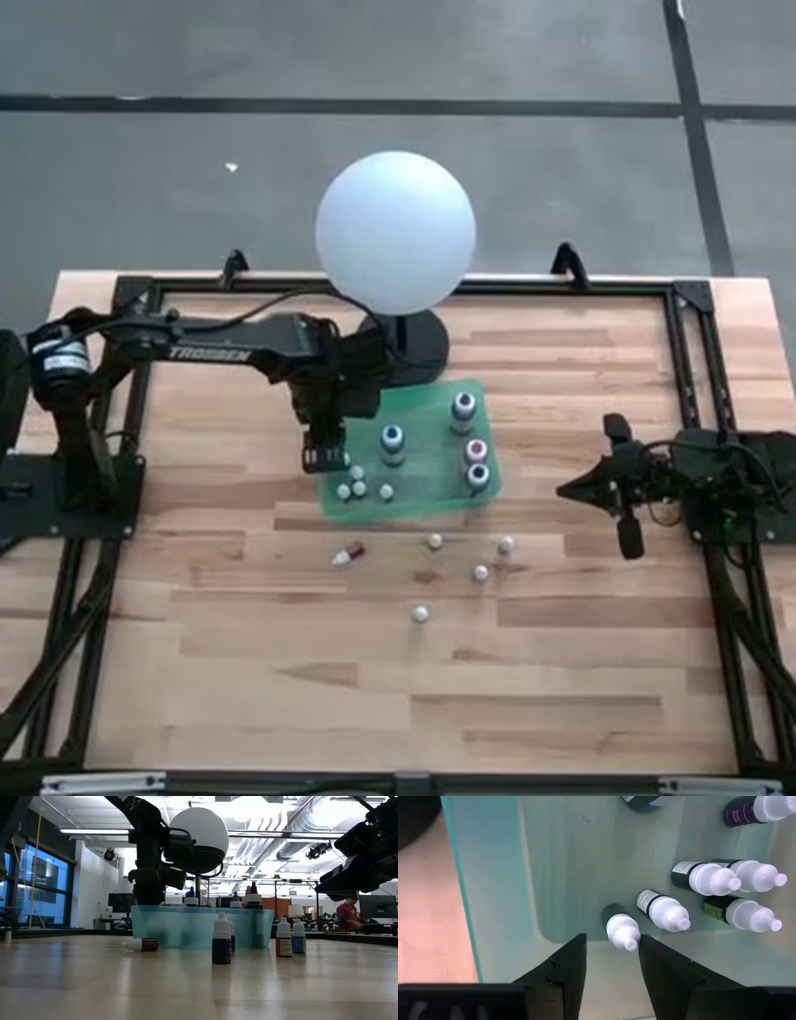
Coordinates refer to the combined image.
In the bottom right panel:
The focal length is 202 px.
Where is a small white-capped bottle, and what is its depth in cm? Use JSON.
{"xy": [622, 926], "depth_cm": 10.8}
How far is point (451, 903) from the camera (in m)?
0.126
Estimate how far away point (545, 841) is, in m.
0.123
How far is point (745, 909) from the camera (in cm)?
11.2
